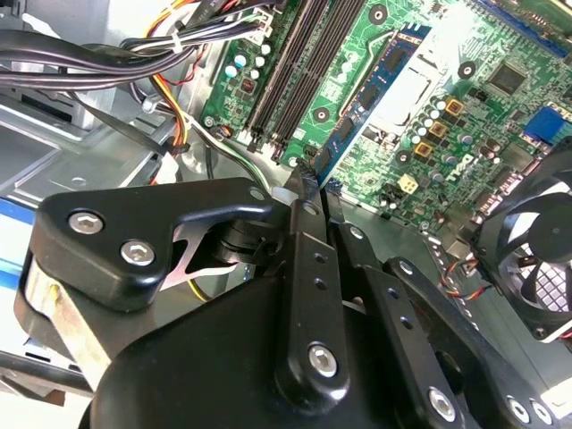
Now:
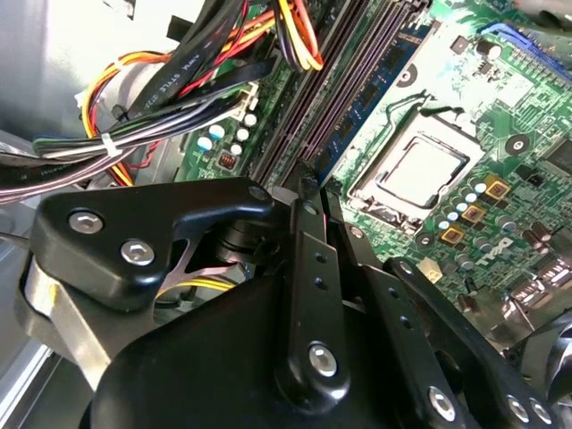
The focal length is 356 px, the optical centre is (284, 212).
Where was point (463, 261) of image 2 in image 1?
[434, 174]
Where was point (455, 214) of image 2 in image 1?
[424, 130]
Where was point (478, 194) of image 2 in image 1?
[440, 111]
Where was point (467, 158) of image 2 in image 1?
[429, 81]
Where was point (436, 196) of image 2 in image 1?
[408, 114]
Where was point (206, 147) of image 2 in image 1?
[231, 75]
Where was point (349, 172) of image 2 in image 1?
[340, 97]
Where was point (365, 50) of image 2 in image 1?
out of view
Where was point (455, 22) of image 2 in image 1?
out of view
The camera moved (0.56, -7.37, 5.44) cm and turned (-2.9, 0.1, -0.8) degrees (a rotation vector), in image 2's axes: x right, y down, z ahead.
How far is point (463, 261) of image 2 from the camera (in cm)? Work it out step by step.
Match in image 1: (434, 174)
Lens distortion: small
Corrected for the turn = (434, 174) rotated by (2.9, -0.1, 0.8) degrees = (435, 158)
Shift in y = 158 - 261 = -103 px
Pixels from centre = 158 - 212 = -54 px
Depth = (focal length * move down - pixels from centre * move ahead) / shift = (356 * (-7.37) - (-54) * 5.44) / (-103) = (-2623.72 - (-293.76)) / (-103) = -2329.96 / (-103) = 22.6 cm
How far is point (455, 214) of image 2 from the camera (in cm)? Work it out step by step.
Match in image 1: (424, 130)
Lens distortion: small
Corrected for the turn = (424, 130) rotated by (2.9, -0.1, 0.8) degrees = (426, 113)
Shift in y = 113 - 214 = -101 px
Pixels from centre = 113 - 212 = -99 px
Depth = (focal length * move down - pixels from centre * move ahead) / shift = (356 * (-7.37) - (-99) * 5.44) / (-101) = (-2623.72 - (-538.56)) / (-101) = -2085.16 / (-101) = 20.6 cm
